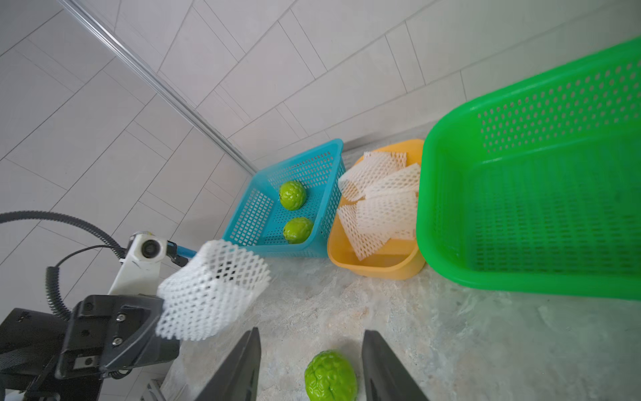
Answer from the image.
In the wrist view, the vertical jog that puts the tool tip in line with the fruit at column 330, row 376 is two hundred thirty-nine millimetres down.
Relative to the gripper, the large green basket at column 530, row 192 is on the right.
